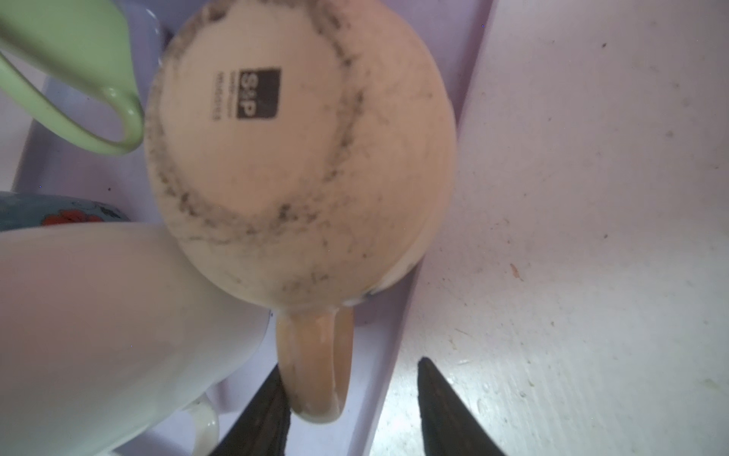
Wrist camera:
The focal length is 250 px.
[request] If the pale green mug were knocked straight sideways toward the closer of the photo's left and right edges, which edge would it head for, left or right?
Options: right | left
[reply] left
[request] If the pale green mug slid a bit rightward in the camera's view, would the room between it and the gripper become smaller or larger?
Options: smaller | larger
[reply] smaller
